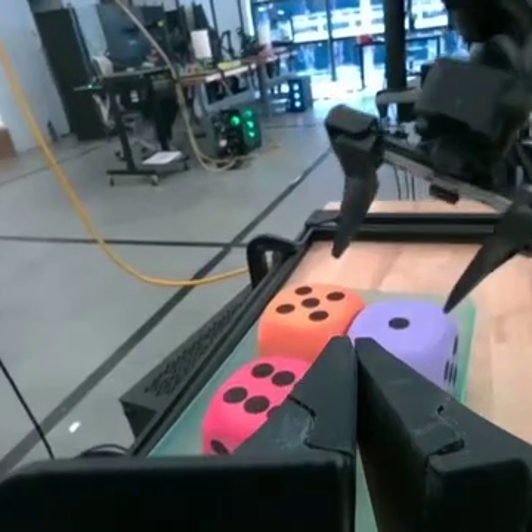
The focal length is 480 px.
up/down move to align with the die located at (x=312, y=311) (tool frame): down: 4 inches
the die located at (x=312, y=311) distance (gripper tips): 11 inches
